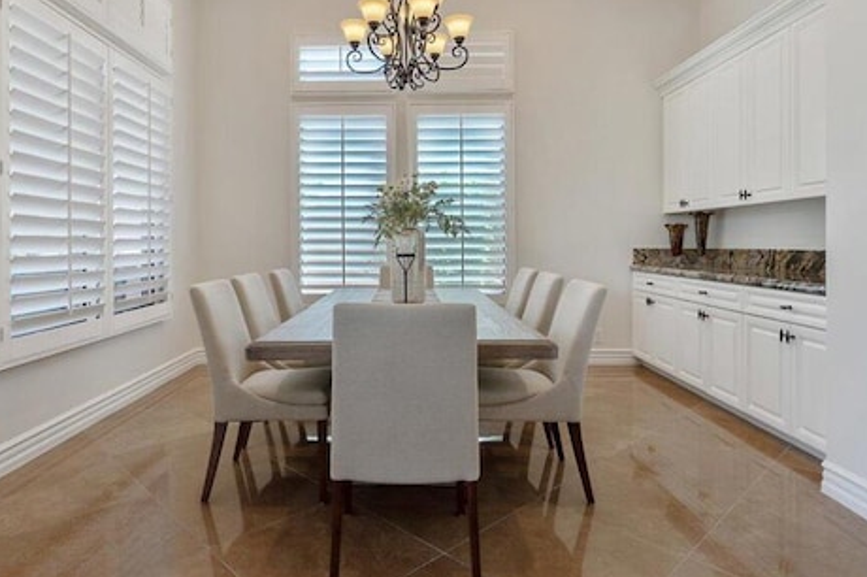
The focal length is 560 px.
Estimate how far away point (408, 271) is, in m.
3.008
